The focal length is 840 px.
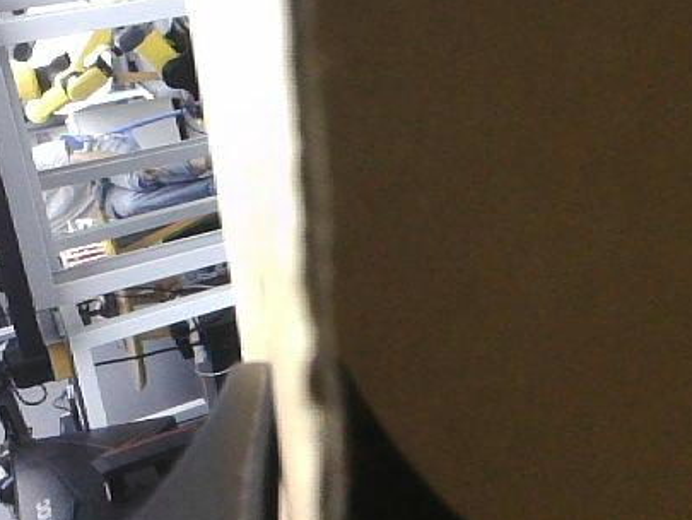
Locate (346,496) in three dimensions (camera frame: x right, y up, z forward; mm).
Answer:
(0, -23, 84)

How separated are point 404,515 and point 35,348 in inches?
74.20

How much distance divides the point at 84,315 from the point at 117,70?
1763mm

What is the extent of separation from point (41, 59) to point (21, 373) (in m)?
1.806

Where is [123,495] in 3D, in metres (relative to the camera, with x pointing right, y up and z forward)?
(-0.437, -0.460, 1.677)

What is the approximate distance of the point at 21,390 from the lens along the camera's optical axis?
6.576 feet

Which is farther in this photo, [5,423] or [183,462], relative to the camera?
[5,423]

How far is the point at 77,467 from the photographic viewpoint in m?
1.785

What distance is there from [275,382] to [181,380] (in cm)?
289.7

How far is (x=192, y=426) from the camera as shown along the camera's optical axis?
5.861 feet

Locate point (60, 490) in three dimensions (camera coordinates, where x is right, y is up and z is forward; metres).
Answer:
(-0.582, -0.468, 1.732)

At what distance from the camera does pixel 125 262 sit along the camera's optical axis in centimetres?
192.5

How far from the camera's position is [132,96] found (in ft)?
11.691

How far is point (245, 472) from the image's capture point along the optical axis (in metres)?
0.087

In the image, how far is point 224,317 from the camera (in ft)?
7.141

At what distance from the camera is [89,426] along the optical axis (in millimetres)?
2029

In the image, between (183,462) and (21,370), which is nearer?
(183,462)

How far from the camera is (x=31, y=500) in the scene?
1724 millimetres

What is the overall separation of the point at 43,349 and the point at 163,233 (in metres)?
1.293
